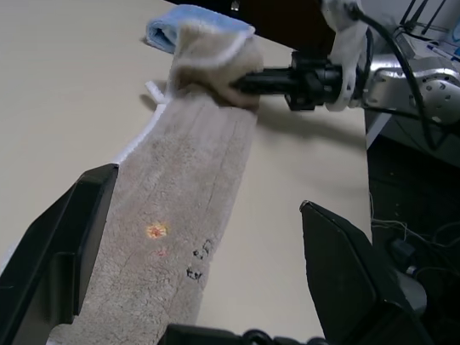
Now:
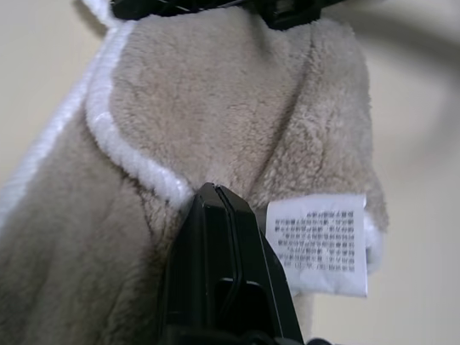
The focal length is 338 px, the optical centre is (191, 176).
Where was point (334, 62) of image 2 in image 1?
[291, 138]
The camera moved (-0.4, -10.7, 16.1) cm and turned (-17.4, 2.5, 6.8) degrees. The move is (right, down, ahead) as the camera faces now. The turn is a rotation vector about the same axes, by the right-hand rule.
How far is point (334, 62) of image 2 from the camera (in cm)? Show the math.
Same point in image 1: (291, 138)
Lens distortion: small
Corrected for the turn = (291, 138) rotated by (17.4, -2.5, -6.8) degrees = (271, 16)
Parallax in x = 271 - 334 = -63 px
Pixels from centre = 271 - 191 = 80 px
Depth = (focal length * move right - pixels from centre * move ahead) / parallax = (338 * (-0.4) - 80 * 16.1) / (-63) = (-135.2 - 1288) / (-63) = -1423.2 / (-63) = 22.6 cm
